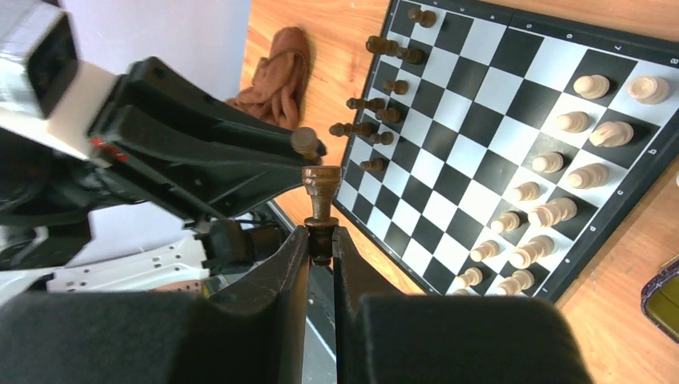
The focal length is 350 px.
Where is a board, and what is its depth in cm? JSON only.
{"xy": [487, 98], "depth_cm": 29.9}
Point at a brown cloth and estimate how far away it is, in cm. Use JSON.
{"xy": [270, 100], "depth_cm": 56.5}
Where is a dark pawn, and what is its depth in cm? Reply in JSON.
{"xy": [411, 55], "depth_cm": 33.8}
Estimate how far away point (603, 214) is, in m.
0.244
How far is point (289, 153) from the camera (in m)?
0.230
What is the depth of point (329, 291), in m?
0.079
